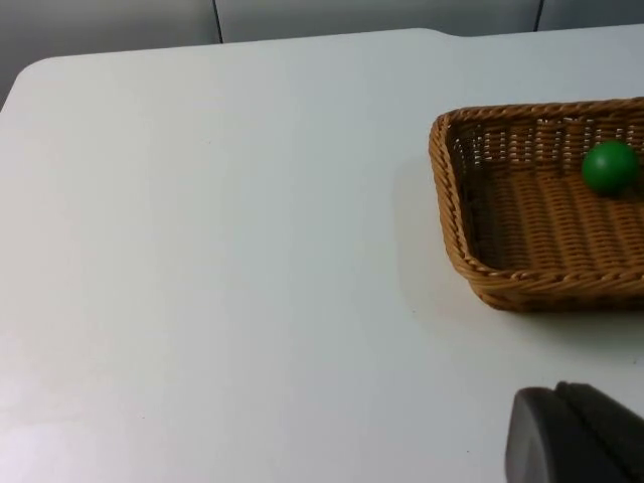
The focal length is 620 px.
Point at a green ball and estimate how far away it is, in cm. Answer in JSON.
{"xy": [611, 165], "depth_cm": 52.7}
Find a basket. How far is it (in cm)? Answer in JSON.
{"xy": [535, 242], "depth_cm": 51.2}
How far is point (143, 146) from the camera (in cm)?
65.2
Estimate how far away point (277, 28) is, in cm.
84.9
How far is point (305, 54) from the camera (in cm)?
74.8
